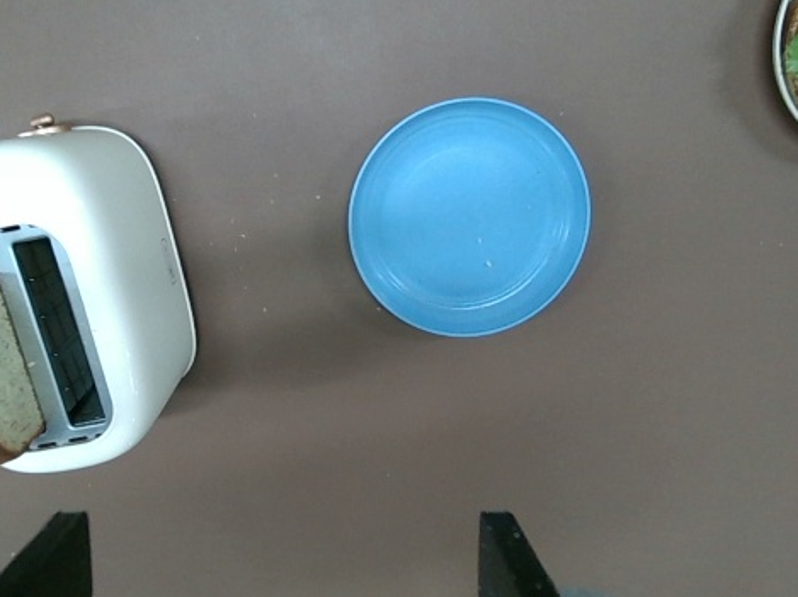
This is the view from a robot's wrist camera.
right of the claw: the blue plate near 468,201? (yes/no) yes
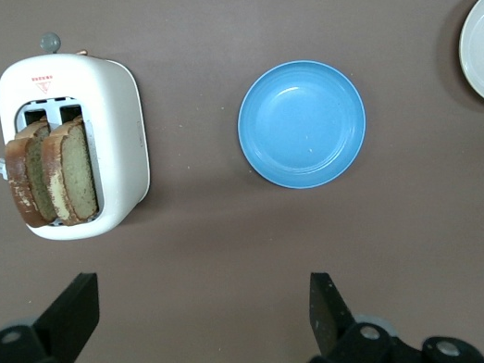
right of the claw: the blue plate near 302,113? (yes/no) yes
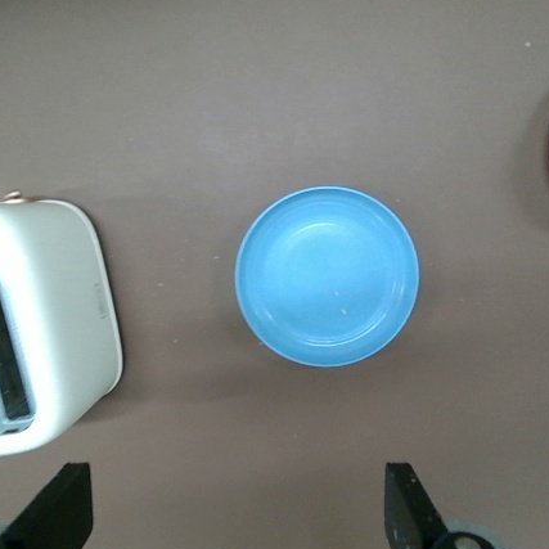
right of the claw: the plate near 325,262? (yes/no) yes
